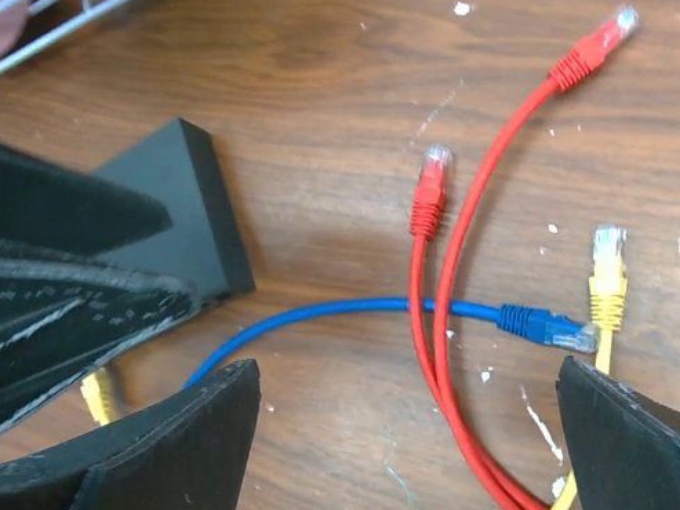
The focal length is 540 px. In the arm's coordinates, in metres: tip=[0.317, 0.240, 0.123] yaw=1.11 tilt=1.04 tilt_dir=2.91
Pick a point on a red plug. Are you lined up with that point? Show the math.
Red plug: at (591, 50)
Going straight down, the gripper lands at: (492, 372)
Offset right in the image ≈ 0.050 m
Offset up in the image ≈ 0.136 m
Image right, in the arm's axes = (cos(yaw), sin(yaw)) = (cos(1.11), sin(1.11)) = (0.445, 0.896)
Image up, in the arm's axes = (-sin(yaw), cos(yaw)) = (-0.896, 0.445)
Move = offset right · image right + offset up · image up = 0.050 · (0.445, 0.896) + 0.136 · (-0.896, 0.445) = (-0.100, 0.105) m
Goal = tip + move = (0.317, 0.240) + (-0.100, 0.105) = (0.217, 0.345) m
Distance to move = √((-0.100)² + 0.105²) = 0.145 m
Lined up (within 0.02 m)? 0.145 ≥ 0.02, so no
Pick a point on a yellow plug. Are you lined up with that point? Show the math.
Yellow plug: at (610, 270)
Going straight down, the gripper lands at: (492, 372)
Offset right in the image ≈ 0.053 m
Offset up in the image ≈ 0.041 m
Image right, in the arm's axes = (cos(yaw), sin(yaw)) = (cos(1.11), sin(1.11)) = (0.445, 0.896)
Image up, in the arm's axes = (-sin(yaw), cos(yaw)) = (-0.896, 0.445)
Move = offset right · image right + offset up · image up = 0.053 · (0.445, 0.896) + 0.041 · (-0.896, 0.445) = (-0.013, 0.066) m
Goal = tip + move = (0.317, 0.240) + (-0.013, 0.066) = (0.304, 0.306) m
Distance to move = √((-0.013)² + 0.066²) = 0.067 m
Lined up (within 0.02 m)? 0.067 ≥ 0.02, so no
